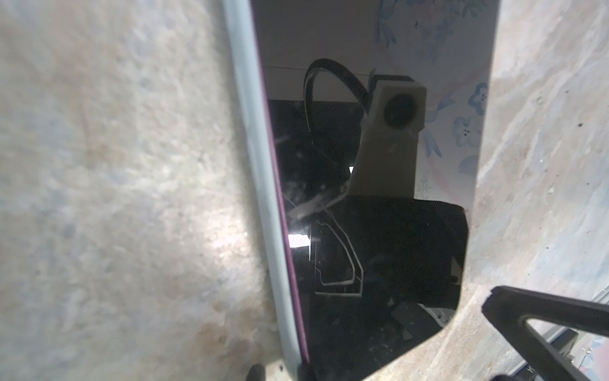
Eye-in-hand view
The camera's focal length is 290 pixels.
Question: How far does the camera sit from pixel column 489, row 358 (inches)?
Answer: Approximately 9.4 inches.

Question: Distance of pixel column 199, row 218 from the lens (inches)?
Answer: The depth is 2.7 inches.

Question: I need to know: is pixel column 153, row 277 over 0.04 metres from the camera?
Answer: Yes.

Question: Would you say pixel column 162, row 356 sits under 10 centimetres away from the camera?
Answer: Yes.

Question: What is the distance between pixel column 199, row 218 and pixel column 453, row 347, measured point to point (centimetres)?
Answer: Roughly 19.2 centimetres.

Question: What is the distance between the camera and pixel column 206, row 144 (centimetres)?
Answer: Looks like 6.5 centimetres.

